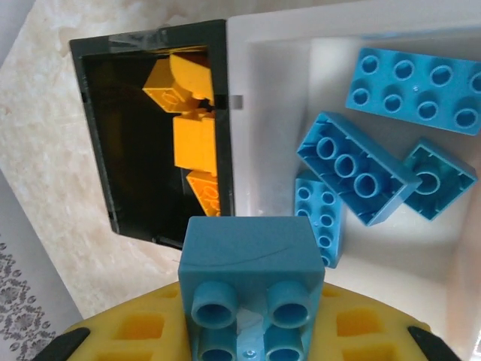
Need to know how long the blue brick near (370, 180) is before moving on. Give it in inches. ~2.6 inches
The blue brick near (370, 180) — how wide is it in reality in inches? ~1.4 inches
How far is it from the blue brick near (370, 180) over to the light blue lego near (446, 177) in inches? ~1.5 inches
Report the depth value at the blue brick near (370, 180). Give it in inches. ~6.3 inches
